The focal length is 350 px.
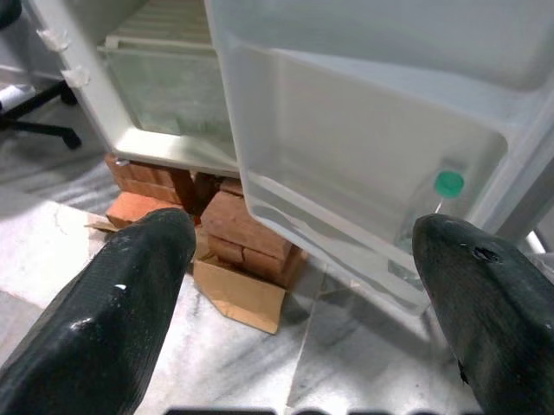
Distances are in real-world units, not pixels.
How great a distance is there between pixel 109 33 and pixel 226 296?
0.674m

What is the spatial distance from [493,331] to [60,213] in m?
1.258

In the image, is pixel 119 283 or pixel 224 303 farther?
pixel 224 303

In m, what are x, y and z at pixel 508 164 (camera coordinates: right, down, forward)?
(0.194, -0.039, 0.294)

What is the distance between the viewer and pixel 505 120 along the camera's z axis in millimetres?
285

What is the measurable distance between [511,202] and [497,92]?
116 millimetres

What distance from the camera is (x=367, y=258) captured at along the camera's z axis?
525 millimetres

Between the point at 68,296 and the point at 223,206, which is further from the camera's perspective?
the point at 223,206

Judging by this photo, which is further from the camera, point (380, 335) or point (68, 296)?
point (380, 335)

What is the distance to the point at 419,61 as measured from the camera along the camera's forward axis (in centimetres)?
33.8

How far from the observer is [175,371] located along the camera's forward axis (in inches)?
30.90

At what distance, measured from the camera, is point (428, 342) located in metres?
0.790

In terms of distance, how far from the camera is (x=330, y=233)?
554 mm

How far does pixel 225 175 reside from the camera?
85.2 cm

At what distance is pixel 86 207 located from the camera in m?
1.095

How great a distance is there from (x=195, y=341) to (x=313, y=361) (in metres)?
0.281

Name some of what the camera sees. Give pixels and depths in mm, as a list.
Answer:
- green-capped bottle [437, 203]: 431 mm

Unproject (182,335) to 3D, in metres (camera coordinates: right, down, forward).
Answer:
(-0.235, 0.302, 0.833)
